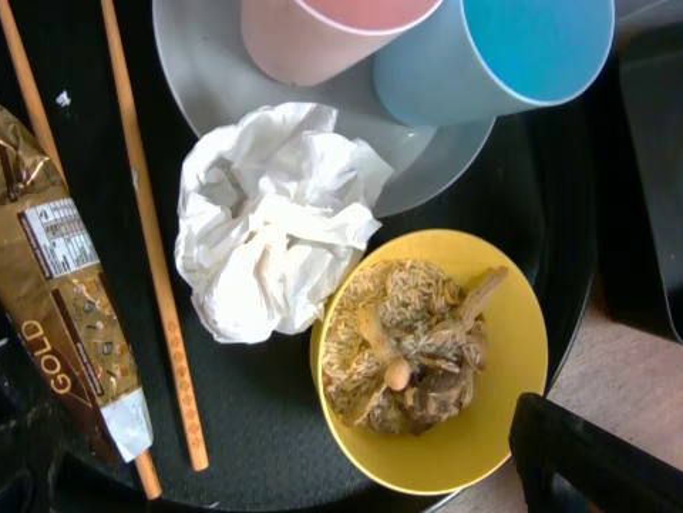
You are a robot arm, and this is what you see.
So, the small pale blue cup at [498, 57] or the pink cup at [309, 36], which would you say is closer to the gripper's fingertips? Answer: the pink cup
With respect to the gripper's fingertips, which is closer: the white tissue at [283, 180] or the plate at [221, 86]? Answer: the white tissue
